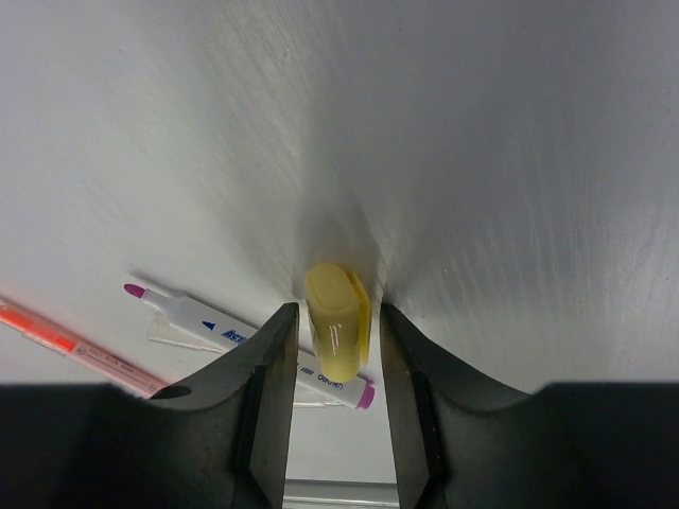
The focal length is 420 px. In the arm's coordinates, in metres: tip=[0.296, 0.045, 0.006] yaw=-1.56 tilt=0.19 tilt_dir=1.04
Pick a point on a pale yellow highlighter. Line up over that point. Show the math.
Pale yellow highlighter: at (337, 301)
Going straight down, the gripper lands at: (338, 313)
Gap right in the image ≈ 0.002 m
Gap up in the image ≈ 0.021 m
Image right, in the arm's axes = (cos(yaw), sin(yaw)) = (cos(-1.56), sin(-1.56)) = (0.011, -1.000)
Image up, in the arm's axes = (-sin(yaw), cos(yaw)) = (1.000, 0.011)
Move = gap right * image right + gap up * image up = 0.002 * (0.011, -1.000) + 0.021 * (1.000, 0.011) = (0.021, -0.002) m
New position = tip + move = (0.296, 0.045) + (0.021, -0.002) = (0.317, 0.043) m
Distance to move = sqrt(0.021^2 + (-0.002)^2) = 0.021 m
Lined up before the move (within 0.02 m)? 0.021 >= 0.02, so no
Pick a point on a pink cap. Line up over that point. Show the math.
Pink cap: at (368, 395)
Going straight down, the gripper lands at: (338, 313)
Gap right in the image ≈ 0.013 m
Gap up in the image ≈ -0.055 m
Image right, in the arm's axes = (cos(yaw), sin(yaw)) = (cos(-1.56), sin(-1.56)) = (0.011, -1.000)
Image up, in the arm's axes = (-sin(yaw), cos(yaw)) = (1.000, 0.011)
Move = gap right * image right + gap up * image up = 0.013 * (0.011, -1.000) + (-0.055) * (1.000, 0.011) = (-0.055, -0.014) m
New position = tip + move = (0.296, 0.045) + (-0.055, -0.014) = (0.241, 0.031) m
Distance to move = sqrt((-0.055)^2 + (-0.014)^2) = 0.057 m
Lined up before the move (within 0.02 m)? 0.057 >= 0.02, so no
